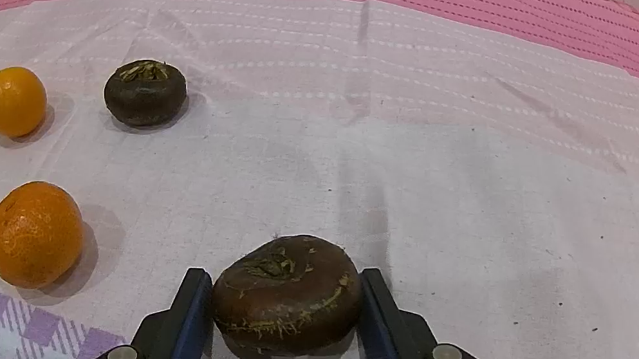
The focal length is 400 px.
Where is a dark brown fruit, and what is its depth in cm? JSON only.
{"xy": [288, 294], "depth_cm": 9.5}
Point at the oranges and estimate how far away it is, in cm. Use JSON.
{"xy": [33, 233], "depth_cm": 10.6}
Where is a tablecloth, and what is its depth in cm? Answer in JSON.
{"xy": [412, 141], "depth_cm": 16.5}
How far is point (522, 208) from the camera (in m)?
0.142
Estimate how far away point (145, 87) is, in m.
0.164
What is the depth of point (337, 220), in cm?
14.1
